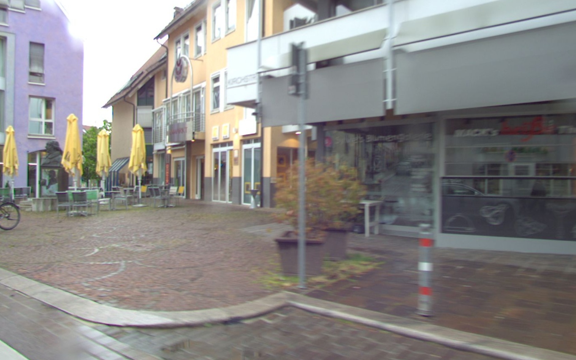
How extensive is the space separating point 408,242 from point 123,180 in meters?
28.9

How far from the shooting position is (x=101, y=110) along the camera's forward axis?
36.2 meters

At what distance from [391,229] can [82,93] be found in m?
20.5

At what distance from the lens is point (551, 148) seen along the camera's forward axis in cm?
946

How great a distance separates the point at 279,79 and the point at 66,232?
260 inches

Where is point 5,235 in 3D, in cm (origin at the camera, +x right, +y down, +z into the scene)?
(-679, 130, 972)

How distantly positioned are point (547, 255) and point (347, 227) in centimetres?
359

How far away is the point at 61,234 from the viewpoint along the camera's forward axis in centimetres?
998

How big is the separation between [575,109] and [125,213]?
44.5 ft

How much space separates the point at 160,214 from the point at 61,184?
15.8 ft

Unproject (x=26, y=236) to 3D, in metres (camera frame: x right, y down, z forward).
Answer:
(-6.20, 1.29, 9.62)

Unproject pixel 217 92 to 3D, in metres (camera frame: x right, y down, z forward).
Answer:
(-3.64, -4.35, 21.26)

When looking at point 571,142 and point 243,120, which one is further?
point 243,120

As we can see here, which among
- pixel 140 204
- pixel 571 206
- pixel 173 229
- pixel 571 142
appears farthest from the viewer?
pixel 140 204

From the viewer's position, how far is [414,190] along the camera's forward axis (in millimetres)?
10094

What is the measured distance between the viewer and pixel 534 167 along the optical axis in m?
9.47

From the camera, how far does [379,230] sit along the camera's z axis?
9.80m

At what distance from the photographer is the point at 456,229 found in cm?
821

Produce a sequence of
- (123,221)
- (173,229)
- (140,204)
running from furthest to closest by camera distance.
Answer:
(140,204) > (123,221) > (173,229)

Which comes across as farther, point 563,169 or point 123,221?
point 123,221

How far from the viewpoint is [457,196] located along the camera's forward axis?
328 inches

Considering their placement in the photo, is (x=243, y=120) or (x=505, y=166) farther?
(x=243, y=120)

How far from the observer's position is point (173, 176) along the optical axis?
2620 cm
